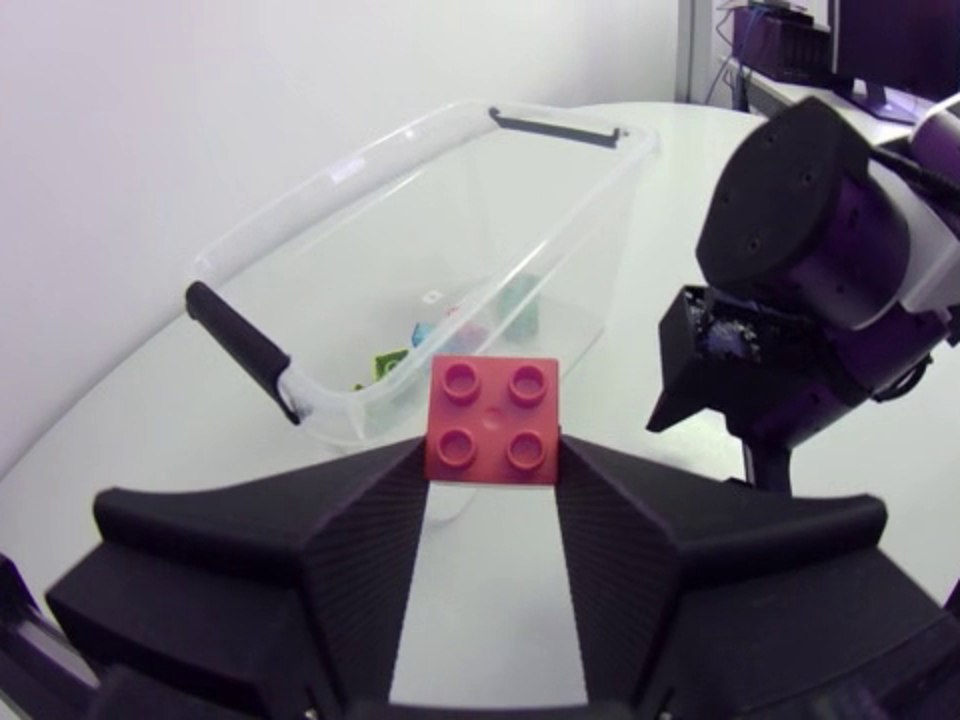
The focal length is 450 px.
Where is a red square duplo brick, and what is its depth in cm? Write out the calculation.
Location: (493, 417)
Opposite edges: (427, 418), (557, 422)
Apparent size = sqrt((557 - 427)**2 + (422 - 418)**2) = 130 px
Real size ~ 3.0 cm
Distance from the camera = focal length * real size / apparent size = 450 * 3.0 / 130 = 10.4 cm
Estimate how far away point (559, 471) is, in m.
0.099
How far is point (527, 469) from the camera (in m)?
0.097
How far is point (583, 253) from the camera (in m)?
0.259
